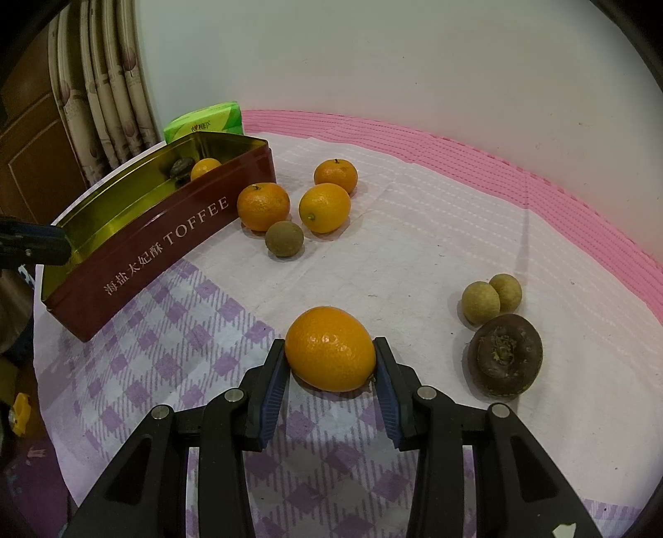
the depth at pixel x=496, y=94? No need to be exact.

Close to 24 cm.

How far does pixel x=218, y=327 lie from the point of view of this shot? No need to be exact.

14 cm or so.

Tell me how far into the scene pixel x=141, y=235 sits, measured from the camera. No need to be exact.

I'd estimate 14 cm.

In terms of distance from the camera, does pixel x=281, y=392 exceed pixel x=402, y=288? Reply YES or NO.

NO

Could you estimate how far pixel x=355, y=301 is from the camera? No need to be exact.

It's 15 cm away.

